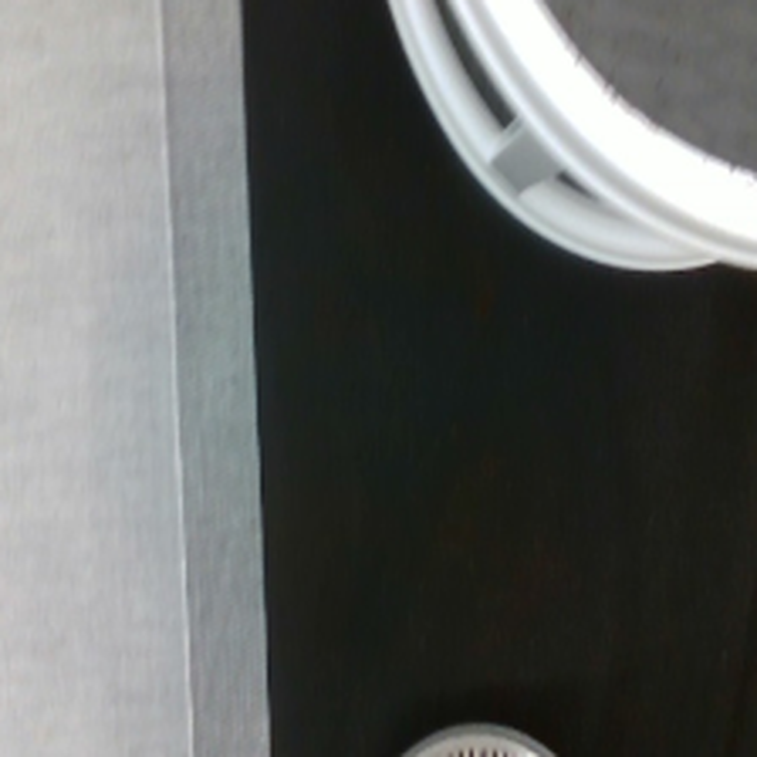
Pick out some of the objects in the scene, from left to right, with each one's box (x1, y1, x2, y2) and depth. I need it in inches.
1. light gray cloth: [0, 0, 267, 757], 17.8 in
2. white round plastic basket: [389, 0, 757, 270], 10.9 in
3. light gray cloth: [547, 0, 757, 169], 10.6 in

